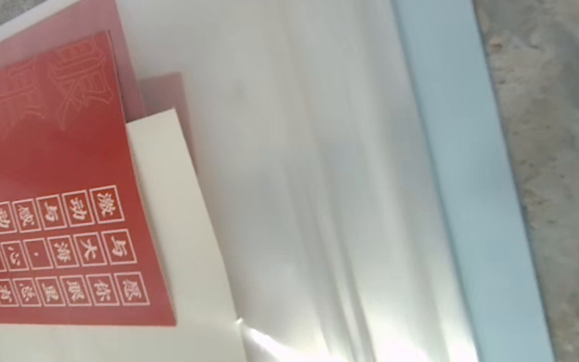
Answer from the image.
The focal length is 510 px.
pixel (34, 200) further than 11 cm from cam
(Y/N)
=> Y
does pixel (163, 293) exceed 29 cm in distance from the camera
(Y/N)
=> N
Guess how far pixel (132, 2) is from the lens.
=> 15.5 cm
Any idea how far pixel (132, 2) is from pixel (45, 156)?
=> 6.2 cm
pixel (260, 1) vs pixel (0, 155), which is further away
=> pixel (0, 155)
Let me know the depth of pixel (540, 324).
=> 14.8 cm
